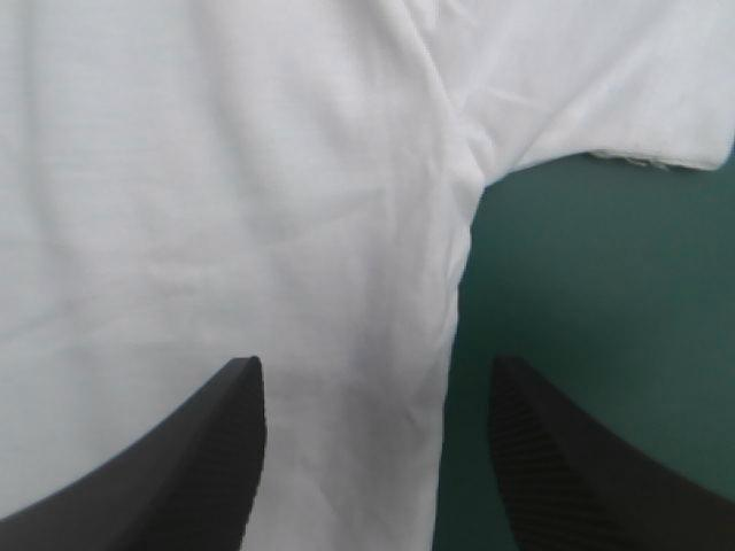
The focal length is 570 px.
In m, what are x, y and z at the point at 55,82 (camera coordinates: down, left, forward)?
(-0.047, 0.088, 0.162)

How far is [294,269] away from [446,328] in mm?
44

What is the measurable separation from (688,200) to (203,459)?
13.0 centimetres

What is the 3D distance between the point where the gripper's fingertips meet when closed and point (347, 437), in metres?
0.043

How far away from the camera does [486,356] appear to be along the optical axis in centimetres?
15.5

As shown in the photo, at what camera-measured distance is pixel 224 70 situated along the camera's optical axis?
0.156 m

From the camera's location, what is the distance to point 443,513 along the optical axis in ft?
0.524

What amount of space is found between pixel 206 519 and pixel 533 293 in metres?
0.100

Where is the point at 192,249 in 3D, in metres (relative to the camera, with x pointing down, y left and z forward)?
(0.000, 0.049, 0.160)

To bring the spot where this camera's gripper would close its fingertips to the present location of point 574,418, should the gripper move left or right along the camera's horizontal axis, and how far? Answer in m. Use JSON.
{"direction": "right", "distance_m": 0.032}

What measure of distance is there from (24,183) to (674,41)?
18.0 cm

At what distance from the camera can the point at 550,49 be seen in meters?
0.148

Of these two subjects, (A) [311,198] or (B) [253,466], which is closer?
(B) [253,466]

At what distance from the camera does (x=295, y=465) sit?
163 mm

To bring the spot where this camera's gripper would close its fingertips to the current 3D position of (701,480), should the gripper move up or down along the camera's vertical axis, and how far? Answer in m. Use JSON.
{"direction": "down", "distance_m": 0.028}

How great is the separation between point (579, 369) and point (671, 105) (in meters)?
0.072

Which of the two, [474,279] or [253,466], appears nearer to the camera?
[253,466]

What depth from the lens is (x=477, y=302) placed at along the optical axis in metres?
0.155

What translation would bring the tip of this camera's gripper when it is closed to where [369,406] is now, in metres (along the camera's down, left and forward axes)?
(0.012, 0.001, 0.035)

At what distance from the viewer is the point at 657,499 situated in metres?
0.069

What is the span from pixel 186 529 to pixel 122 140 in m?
0.117

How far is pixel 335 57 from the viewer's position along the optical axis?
15.3 cm

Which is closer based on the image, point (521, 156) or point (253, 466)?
point (253, 466)

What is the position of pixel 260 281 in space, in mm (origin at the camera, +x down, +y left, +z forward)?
(9, 29, 157)

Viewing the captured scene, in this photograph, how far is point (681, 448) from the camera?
14.7 cm
